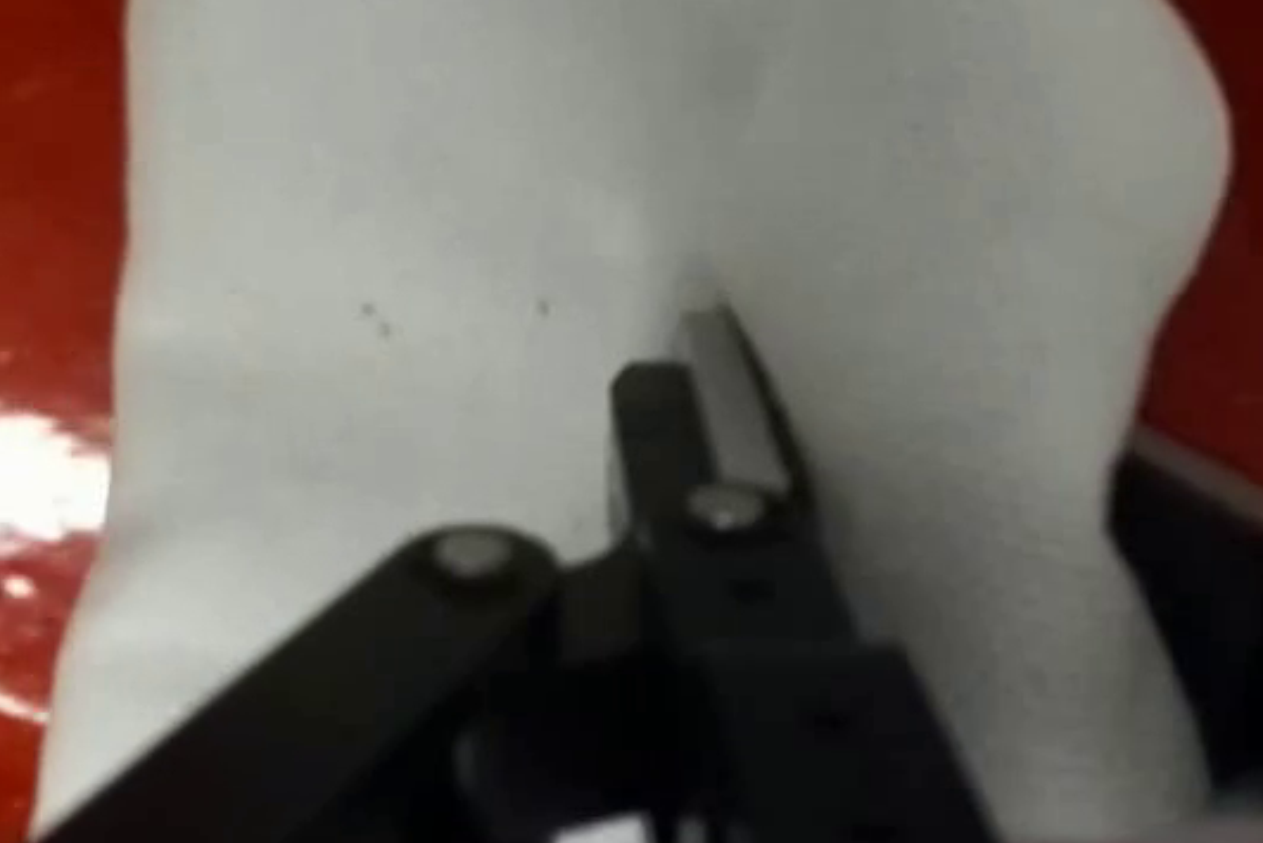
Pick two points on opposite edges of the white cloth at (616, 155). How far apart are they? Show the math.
Real size ≈ 10.1 cm
Edges: (132, 136), (1221, 180)
Size in the image = √((1221 − 132)² + (180 − 136)²) = 1090 px
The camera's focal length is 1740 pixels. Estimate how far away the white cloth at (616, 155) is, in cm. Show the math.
Distance from the camera = focal length × real size ÷ size in the image = 1740 × 10.1 ÷ 1090 = 16.1 cm
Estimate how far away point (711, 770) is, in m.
0.098
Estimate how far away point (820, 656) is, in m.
0.101
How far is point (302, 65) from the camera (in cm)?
16.5
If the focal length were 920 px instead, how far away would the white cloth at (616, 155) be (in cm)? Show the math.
Distance from the camera = focal length × real size ÷ size in the image = 920 × 10.1 ÷ 1090 = 8.5 cm
